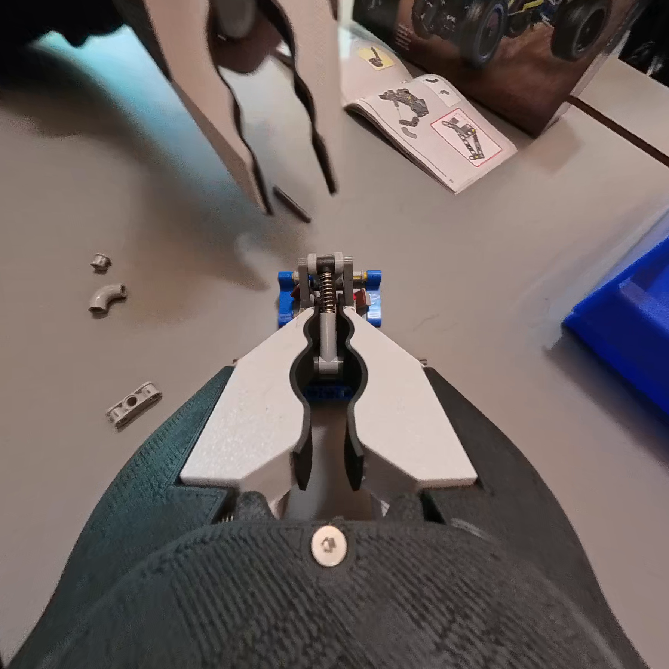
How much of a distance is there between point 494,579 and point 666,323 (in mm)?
179

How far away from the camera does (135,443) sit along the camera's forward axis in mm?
140

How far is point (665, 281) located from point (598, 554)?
21.2 centimetres

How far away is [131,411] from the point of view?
0.458 ft

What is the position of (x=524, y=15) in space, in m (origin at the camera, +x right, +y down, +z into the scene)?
(0.156, -0.264, 0.256)

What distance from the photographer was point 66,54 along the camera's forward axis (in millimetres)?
257

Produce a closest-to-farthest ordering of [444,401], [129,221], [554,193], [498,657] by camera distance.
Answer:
[498,657] < [444,401] < [129,221] < [554,193]

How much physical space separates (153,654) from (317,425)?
0.119 m

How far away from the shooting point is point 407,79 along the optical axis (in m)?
0.315

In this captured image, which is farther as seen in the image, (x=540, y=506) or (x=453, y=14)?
(x=453, y=14)

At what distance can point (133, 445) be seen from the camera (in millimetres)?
139

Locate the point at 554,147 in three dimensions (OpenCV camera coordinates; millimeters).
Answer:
(214, -183, 303)

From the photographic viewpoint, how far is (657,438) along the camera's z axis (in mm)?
181

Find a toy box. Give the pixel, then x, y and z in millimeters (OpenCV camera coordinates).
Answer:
(513, 27), at (152, -263, 264)

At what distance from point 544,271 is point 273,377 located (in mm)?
230

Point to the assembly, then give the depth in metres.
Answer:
(329, 284), 0.133 metres

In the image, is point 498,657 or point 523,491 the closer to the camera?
point 498,657

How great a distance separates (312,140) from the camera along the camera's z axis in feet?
0.483

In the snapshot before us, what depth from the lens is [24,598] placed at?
0.365ft

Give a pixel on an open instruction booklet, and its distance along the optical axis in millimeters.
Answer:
[436,132], 276 millimeters
